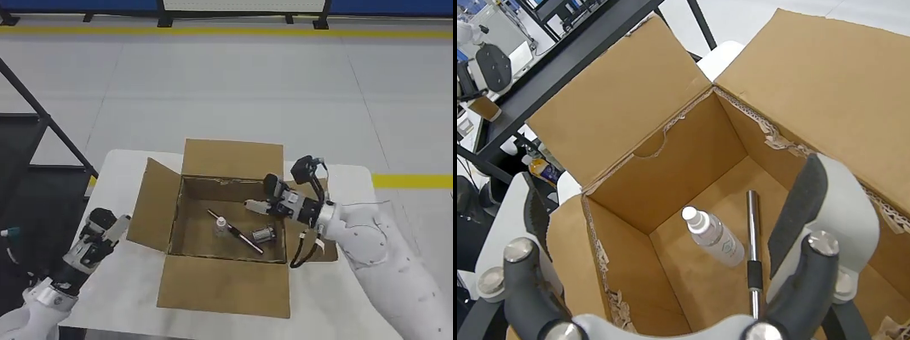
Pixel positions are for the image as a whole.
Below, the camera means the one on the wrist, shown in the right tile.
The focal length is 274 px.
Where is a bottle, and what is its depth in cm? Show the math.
Location: (713, 234)
Edges: (701, 247), (723, 224)
Size in pixels = sqrt((723 - 701)^2 + (247 - 224)^2) = 32 px
Physical size: about 3.6 cm
Depth = focal length * physical size / size in pixels = 274 * 3.6 / 32 = 30.8 cm
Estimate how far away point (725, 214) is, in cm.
41.5
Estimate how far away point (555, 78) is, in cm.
75.0
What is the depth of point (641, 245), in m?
0.406
